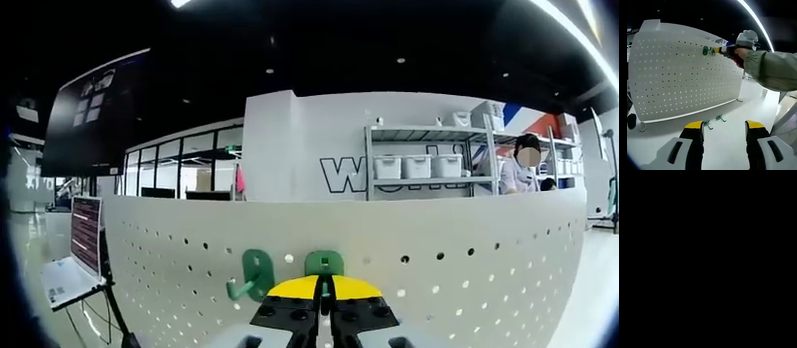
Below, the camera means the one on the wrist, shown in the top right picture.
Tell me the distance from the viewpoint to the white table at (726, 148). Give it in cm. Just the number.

17.9

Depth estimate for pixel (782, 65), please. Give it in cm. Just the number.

11.2

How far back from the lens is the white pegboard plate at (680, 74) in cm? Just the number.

28.4

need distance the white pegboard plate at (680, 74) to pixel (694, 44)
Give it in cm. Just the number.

13.5

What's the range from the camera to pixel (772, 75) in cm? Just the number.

13.7

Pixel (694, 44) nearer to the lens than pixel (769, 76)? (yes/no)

No.

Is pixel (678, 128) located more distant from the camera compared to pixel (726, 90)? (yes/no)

No.

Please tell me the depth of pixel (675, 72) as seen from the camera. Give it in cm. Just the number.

27.0

